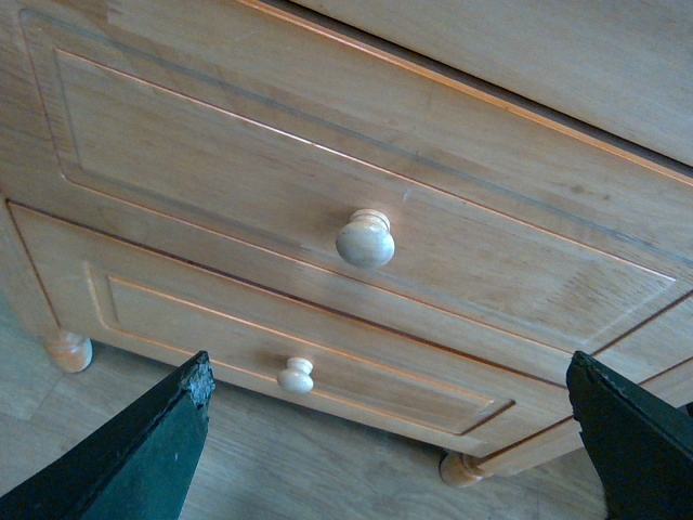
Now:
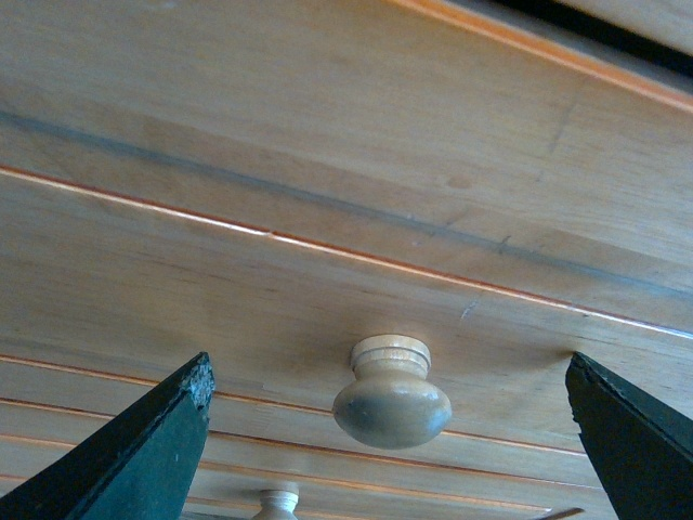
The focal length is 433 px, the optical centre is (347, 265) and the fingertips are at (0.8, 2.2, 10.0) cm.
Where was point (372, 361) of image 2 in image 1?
[357, 219]
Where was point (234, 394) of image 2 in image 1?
[283, 253]
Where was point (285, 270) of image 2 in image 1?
[318, 163]
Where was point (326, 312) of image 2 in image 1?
[336, 191]
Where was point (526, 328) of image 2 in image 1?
[437, 209]
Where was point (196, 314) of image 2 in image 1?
[274, 188]
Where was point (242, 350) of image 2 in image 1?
[292, 216]
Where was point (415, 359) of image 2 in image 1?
[380, 221]
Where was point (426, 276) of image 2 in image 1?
[384, 172]
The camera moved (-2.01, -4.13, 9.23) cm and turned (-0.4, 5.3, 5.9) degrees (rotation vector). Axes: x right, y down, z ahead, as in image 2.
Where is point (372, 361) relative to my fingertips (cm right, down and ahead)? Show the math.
In image 1: (357, 219)
Lens distortion: small
Without the rotation = (357, 219) rotated by (0.4, -5.3, -5.9) degrees = (312, 217)
Parallax in y = 217 - 361 = -144 px
Pixels from centre = 217 - 265 = -48 px
Depth = (focal length · move down - pixels from centre · move ahead) / parallax = (433 · (-4.13) - (-48) · 9.23) / (-144) = (-1788.29 - (-443.04)) / (-144) = -1345.25 / (-144) = 9.3 cm
Right of the camera = (x - centre x) · depth / focal length = (372 - 347) · 9.3 / 433 = 0.5 cm
Down from the camera = (y - centre y) · depth / focal length = (361 - 265) · 9.3 / 433 = 2.1 cm
Offset = (right, down, depth) - fingertips = (0.5, 2.1, 9.3) - (0.8, 2.2, 10.0) = (-0.3, -0.1, -0.7) cm
Between the fingers? yes
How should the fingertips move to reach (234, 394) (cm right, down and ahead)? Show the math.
In image 1: (283, 253)
Lens distortion: small
Without the rotation = (283, 253) rotated by (0.4, -5.3, -5.9) degrees = (240, 259)
Parallax in y = 259 - 394 = -135 px
Pixels from centre = 259 - 265 = -6 px
Depth = (focal length · move down - pixels from centre · move ahead) / parallax = (433 · (-4.13) - (-6) · 9.23) / (-135) = (-1788.29 - (-55.38)) / (-135) = -1732.91 / (-135) = 12.8 cm
Right of the camera = (x - centre x) · depth / focal length = (234 - 347) · 12.8 / 433 = -3.3 cm
Down from the camera = (y - centre y) · depth / focal length = (394 - 265) · 12.8 / 433 = 3.8 cm
Offset = (right, down, depth) - fingertips = (-3.3, 3.8, 12.8) - (0.8, 2.2, 10.0) = (-4.1, 1.6, 2.8) cm
Between the fingers? no
